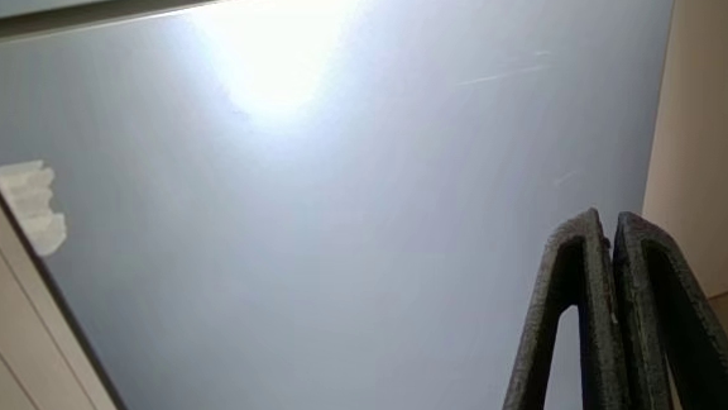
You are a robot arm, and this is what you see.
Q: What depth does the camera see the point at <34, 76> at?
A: Estimated at 66.6 centimeters.
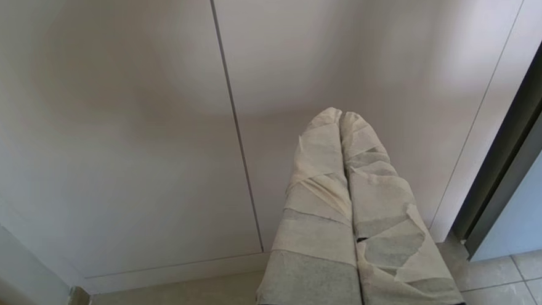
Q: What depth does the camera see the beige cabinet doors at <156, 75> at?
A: Estimated at 60.1 centimeters.
